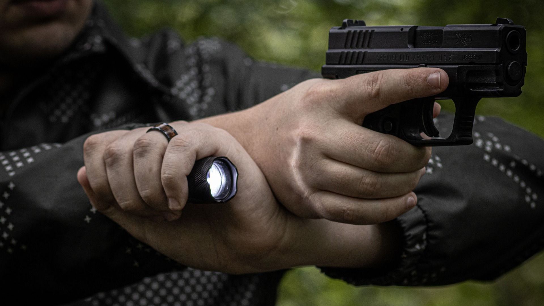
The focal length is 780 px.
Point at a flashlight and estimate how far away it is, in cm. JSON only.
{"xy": [212, 181], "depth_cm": 54.6}
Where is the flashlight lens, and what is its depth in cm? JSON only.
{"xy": [218, 179], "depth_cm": 55.1}
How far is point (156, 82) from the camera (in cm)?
80.2
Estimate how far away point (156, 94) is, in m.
0.809
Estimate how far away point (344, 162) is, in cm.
54.9
